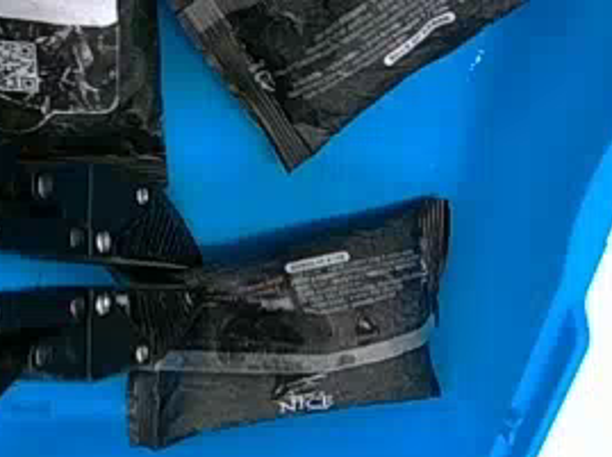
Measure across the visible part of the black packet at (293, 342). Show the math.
Real size ≈ 7.4 cm
Edges: (274, 238), (306, 412)
Size in the image = √((306 - 274)² + (412 - 238)²) = 177 px
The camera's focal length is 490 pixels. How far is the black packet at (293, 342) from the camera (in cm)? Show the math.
Distance from the camera = focal length · real size / size in the image = 490 · 7.4 / 177 = 20.5 cm
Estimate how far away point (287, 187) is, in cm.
19.2
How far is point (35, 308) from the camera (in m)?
0.113
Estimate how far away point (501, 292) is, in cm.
18.9
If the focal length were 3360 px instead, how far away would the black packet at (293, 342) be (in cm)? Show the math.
Distance from the camera = focal length · real size / size in the image = 3360 · 7.4 / 177 = 140.5 cm
